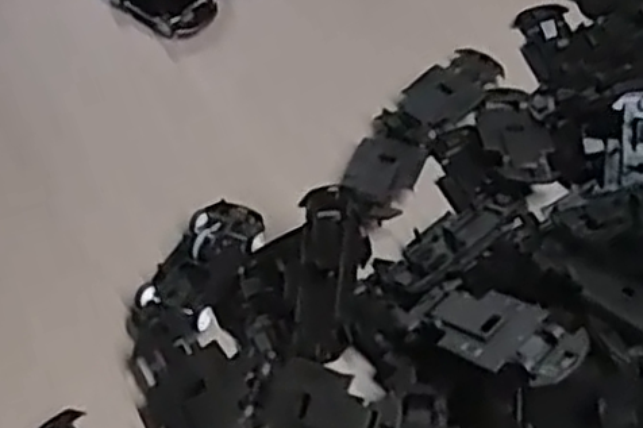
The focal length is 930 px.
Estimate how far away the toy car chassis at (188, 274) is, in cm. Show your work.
Edges: (219, 201), (140, 329)
True size ~ 5.8 cm
Apparent size = sqrt((219 - 140)**2 + (329 - 201)**2) = 150 px
Depth = focal length * true size / apparent size = 930 * 5.8 / 150 = 36.0 cm
